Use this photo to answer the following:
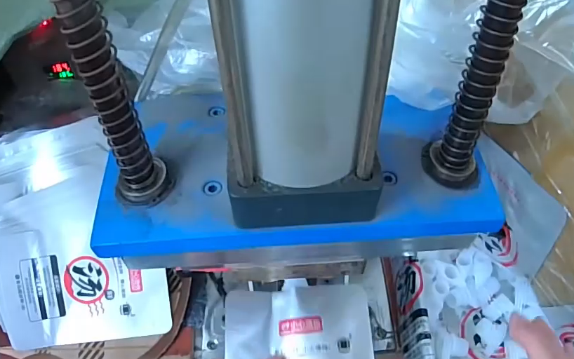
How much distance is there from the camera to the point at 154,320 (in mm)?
412

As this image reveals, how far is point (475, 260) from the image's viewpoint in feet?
1.34

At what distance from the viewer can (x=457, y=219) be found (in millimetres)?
223

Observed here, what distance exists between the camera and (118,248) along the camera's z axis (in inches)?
8.47

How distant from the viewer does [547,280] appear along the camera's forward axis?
32.0 centimetres

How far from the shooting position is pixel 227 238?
0.714 ft

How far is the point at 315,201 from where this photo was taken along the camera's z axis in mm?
206

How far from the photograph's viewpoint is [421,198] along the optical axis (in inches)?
9.06

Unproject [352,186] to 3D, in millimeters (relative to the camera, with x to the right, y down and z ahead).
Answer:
(31, 3, 204)

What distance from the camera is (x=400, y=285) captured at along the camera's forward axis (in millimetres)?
414

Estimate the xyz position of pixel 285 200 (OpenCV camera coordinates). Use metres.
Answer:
(-0.001, 0.010, 0.204)

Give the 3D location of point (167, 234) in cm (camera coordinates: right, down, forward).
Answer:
(-6.3, 2.8, 21.8)
